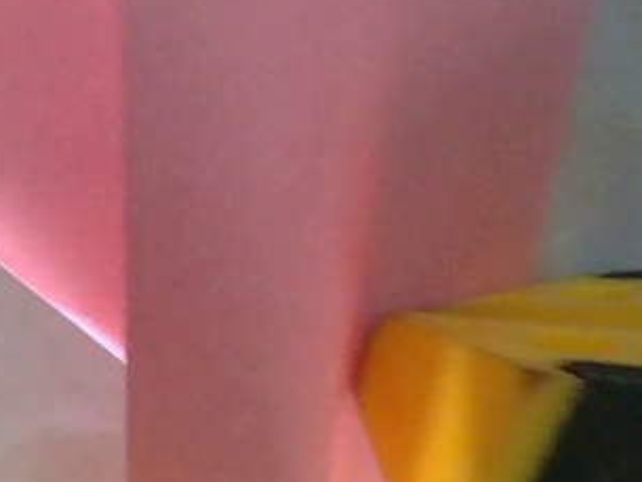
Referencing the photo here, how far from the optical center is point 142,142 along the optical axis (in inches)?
3.69

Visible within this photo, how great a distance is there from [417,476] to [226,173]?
0.046m

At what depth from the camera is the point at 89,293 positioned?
0.095 m

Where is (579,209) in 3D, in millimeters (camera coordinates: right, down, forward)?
(43, -5, 149)

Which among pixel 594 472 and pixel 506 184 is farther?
pixel 506 184

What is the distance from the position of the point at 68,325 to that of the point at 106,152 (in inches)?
0.82

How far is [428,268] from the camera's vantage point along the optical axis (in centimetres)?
12.9

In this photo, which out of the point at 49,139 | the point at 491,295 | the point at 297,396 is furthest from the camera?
the point at 491,295

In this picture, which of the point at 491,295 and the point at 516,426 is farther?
the point at 491,295

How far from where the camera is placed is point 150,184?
0.314ft

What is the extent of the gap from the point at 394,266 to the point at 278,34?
1.57 inches

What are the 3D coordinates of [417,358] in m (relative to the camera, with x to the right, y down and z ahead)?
(0.013, 0.016, 0.112)

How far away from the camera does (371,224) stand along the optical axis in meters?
0.118

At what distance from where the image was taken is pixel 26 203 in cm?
8.8

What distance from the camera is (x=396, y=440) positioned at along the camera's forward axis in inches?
4.45

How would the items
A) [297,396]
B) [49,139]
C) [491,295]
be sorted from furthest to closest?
[491,295] > [297,396] > [49,139]

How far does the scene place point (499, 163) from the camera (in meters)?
0.132

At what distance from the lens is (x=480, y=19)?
0.121 m

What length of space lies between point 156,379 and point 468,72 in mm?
61

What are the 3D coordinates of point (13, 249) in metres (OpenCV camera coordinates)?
(-0.034, 0.001, 0.088)

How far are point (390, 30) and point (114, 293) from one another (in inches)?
1.91

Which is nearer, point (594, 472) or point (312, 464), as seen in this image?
point (594, 472)

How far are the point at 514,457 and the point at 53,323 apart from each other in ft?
0.179
